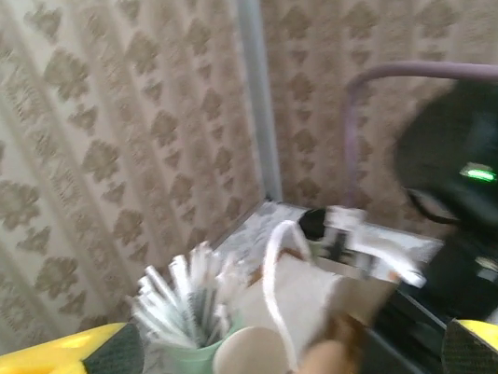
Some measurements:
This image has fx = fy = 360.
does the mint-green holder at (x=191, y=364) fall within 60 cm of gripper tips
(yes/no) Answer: yes
